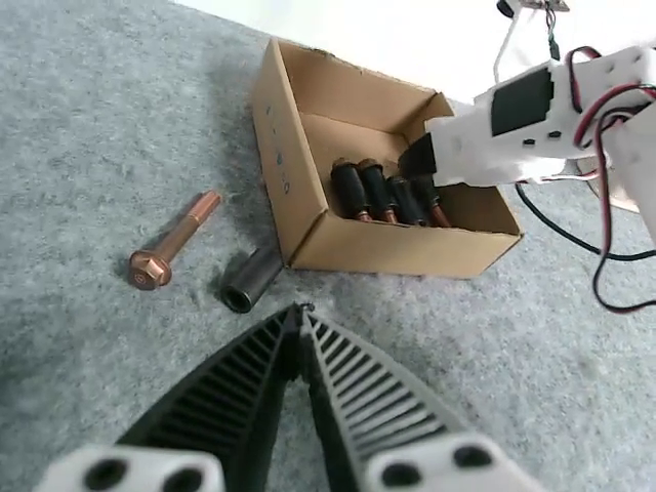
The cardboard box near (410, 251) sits 27.8 centimeters from the camera.
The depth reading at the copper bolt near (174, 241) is 23.1 centimeters.
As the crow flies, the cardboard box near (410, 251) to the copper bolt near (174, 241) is 13.5 centimeters.
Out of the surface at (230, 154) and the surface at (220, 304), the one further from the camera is the surface at (230, 154).
